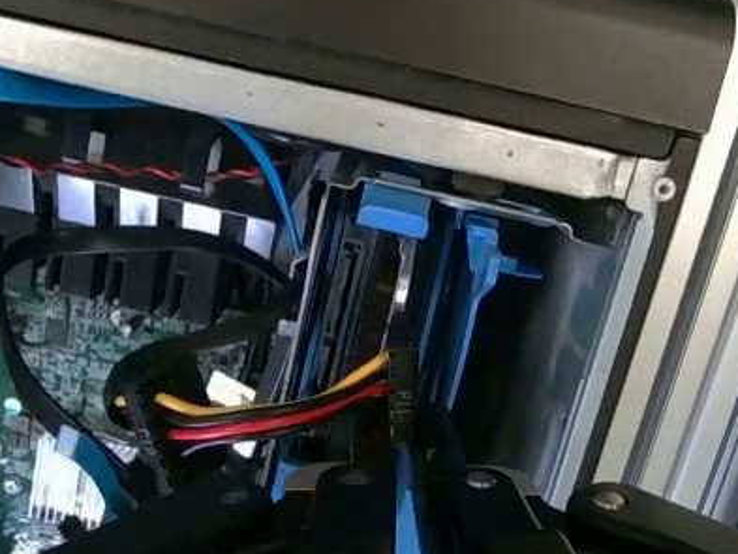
Prompt: Can you tell how far the point at <658, 68> is from the camera?
Options: 2 centimetres | 4 centimetres | 15 centimetres | 8 centimetres
Response: 15 centimetres

Prompt: Give the range difference of the point at <32, 442> relative to the point at <123, 85>.
Options: 27 centimetres | 19 centimetres
Response: 19 centimetres

Prompt: From this vantage point, how far off is the point at <278, 521>?
Options: 10 centimetres | 16 centimetres | 24 centimetres
Response: 10 centimetres

Prompt: Compared with the point at <436, 344>, is the point at <81, 331> farther from the camera?
Options: No | Yes
Response: Yes

